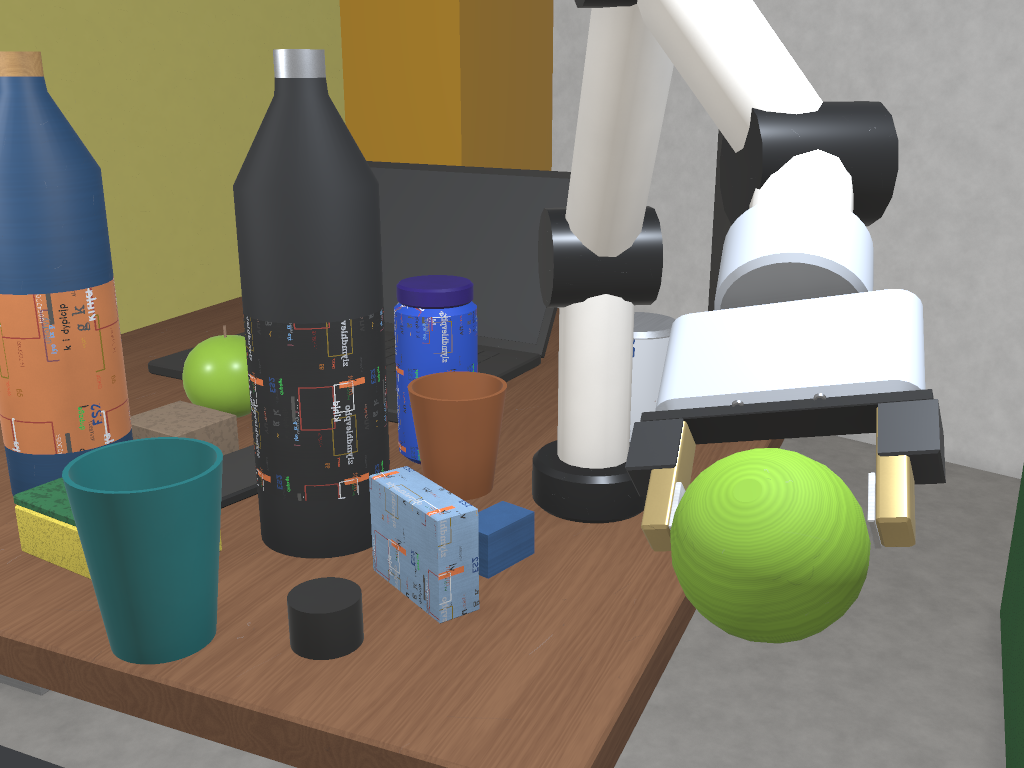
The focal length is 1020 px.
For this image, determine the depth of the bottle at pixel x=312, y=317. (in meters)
about 0.607 metres

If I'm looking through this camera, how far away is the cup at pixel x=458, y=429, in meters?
about 0.716 metres

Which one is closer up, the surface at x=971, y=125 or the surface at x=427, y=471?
the surface at x=427, y=471

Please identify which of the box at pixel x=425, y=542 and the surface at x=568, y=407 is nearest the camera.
the box at pixel x=425, y=542

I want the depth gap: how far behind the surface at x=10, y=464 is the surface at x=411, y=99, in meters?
about 1.866 metres

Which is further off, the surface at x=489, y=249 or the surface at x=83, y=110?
the surface at x=83, y=110

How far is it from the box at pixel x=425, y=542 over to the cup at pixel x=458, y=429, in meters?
about 0.154 metres

